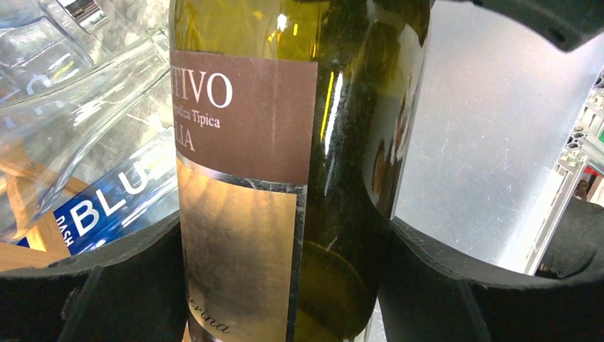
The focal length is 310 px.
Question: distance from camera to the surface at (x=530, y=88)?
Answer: 0.509 meters.

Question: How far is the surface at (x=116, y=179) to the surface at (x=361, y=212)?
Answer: 0.250 meters.

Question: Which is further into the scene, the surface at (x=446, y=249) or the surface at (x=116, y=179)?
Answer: The surface at (x=116, y=179).

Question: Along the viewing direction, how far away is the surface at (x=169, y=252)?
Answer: 0.099 meters.

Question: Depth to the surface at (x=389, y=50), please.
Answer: 0.072 meters.

